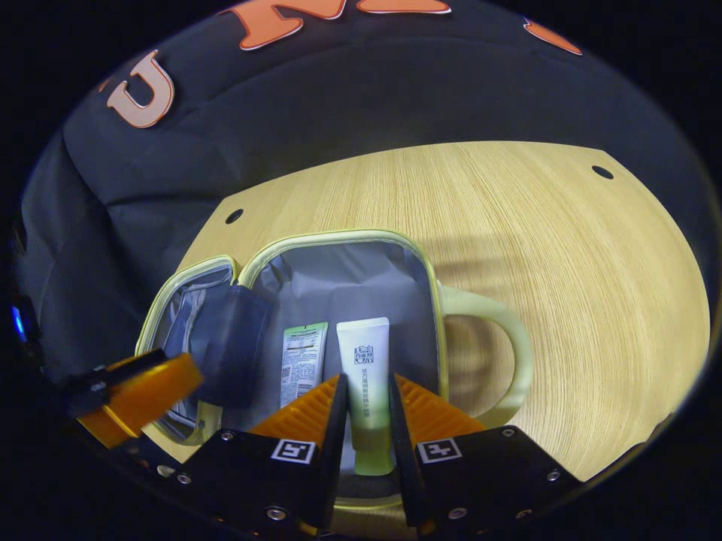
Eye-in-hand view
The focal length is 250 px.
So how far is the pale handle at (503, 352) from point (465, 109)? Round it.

46 centimetres

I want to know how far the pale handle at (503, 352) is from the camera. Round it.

19 centimetres

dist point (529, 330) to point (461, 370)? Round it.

9 centimetres

